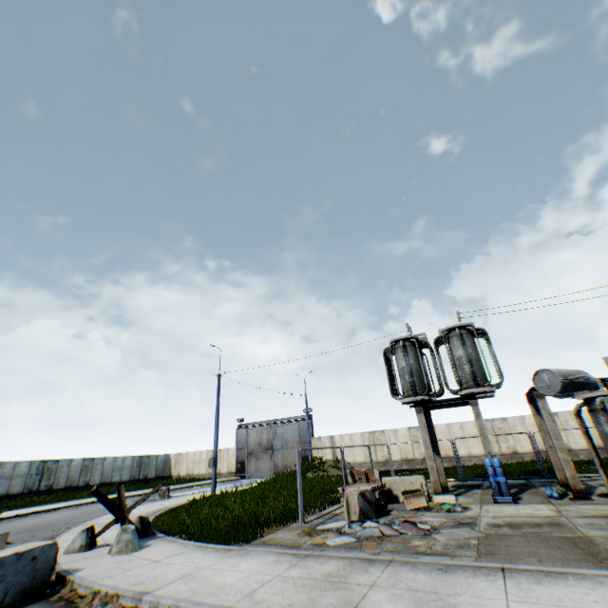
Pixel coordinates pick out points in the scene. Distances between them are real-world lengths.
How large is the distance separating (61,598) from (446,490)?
44.4 feet

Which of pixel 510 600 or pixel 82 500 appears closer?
pixel 510 600

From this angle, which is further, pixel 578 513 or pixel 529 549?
pixel 578 513

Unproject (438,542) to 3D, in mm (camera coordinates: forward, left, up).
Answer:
(6840, -3024, -5376)

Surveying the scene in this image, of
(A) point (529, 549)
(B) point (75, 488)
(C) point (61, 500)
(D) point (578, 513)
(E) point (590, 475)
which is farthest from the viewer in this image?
(B) point (75, 488)

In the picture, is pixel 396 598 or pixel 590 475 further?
pixel 590 475

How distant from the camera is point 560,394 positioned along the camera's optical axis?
31.2 feet

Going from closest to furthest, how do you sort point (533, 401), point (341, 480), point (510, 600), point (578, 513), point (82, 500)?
point (510, 600)
point (578, 513)
point (533, 401)
point (341, 480)
point (82, 500)

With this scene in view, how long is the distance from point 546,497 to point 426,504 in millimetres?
4466

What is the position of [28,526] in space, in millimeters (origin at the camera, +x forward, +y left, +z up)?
(14742, 13337, -10803)

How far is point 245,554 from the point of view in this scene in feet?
23.4

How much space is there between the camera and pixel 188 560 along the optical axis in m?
7.05

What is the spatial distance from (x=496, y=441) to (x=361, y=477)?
2130 centimetres

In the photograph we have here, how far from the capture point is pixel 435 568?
5.45 metres

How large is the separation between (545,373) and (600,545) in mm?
4764

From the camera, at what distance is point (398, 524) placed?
28.5ft

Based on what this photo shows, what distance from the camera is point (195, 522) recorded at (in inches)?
422

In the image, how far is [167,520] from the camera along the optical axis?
464 inches

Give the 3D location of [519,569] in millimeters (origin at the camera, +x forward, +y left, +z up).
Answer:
(5133, -3633, -4483)

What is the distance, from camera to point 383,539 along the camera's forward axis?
7.45 m

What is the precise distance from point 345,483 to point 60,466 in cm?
3588

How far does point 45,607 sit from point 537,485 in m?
17.1

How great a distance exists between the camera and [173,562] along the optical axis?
22.7ft
